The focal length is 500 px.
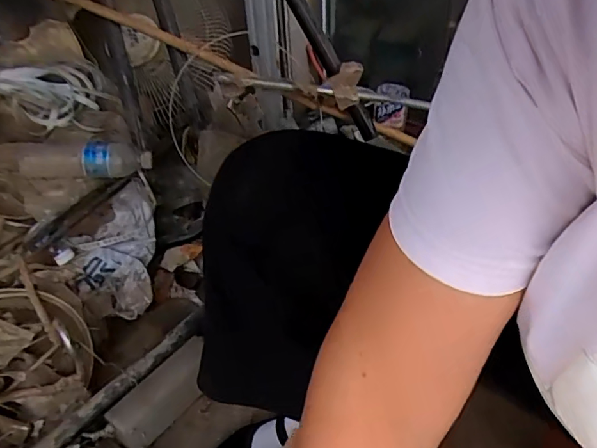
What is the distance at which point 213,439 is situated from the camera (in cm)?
78.4

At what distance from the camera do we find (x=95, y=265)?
885 millimetres

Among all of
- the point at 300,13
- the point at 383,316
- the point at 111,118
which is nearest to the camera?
the point at 383,316

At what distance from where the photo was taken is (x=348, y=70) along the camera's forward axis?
87.8cm

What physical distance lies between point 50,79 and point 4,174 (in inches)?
7.60

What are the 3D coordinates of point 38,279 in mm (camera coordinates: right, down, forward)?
(-431, 92, 830)

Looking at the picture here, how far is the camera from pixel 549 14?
0.177 m

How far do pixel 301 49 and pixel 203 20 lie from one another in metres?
0.238

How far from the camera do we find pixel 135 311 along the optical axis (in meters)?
0.860

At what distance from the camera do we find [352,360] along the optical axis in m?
0.283

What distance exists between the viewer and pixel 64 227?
81.9 cm

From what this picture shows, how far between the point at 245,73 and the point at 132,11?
1.276ft

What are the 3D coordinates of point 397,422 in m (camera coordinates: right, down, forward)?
(0.056, 0.112, 0.281)

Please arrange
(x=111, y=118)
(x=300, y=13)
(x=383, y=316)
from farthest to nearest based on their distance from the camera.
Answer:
1. (x=111, y=118)
2. (x=300, y=13)
3. (x=383, y=316)

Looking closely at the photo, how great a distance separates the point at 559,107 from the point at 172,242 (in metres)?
0.895

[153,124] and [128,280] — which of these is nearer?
[128,280]

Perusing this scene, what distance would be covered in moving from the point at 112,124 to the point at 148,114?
8.8 centimetres

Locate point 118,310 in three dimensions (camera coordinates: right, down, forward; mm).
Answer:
(-309, 149, 860)

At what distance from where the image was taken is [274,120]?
1336 millimetres

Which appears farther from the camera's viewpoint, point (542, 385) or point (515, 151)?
point (542, 385)

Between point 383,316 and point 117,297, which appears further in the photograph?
point 117,297

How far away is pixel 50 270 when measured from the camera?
0.855 m

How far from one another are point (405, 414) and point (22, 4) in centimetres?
102.1
